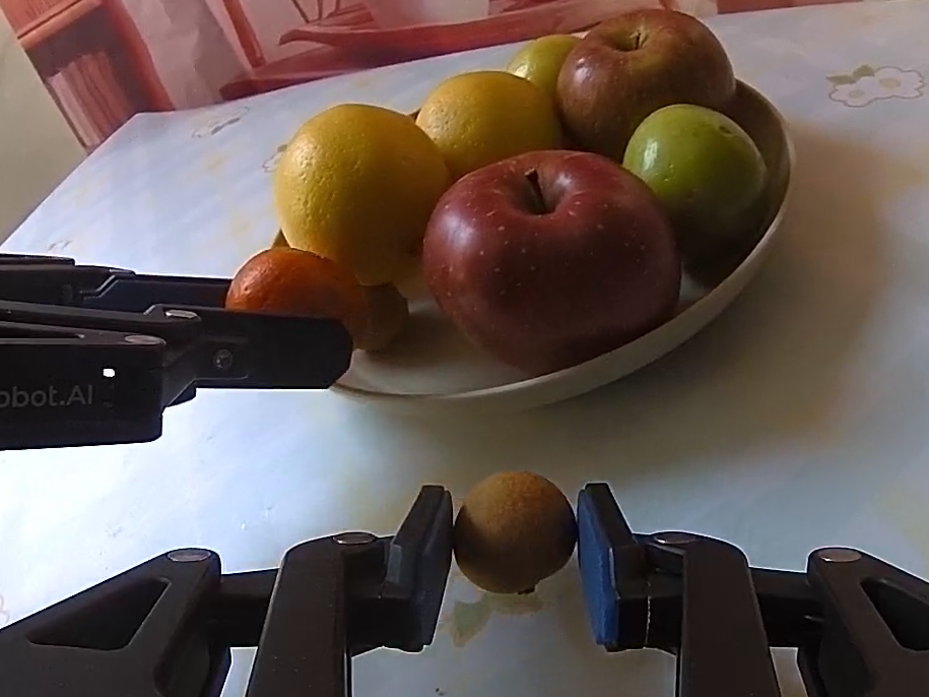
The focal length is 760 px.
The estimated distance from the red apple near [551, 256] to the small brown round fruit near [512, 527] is 2.9 inches.
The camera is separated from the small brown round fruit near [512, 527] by 5.1 inches.
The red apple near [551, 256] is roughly 2.5 inches across.
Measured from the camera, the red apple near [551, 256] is 7.1 inches away.
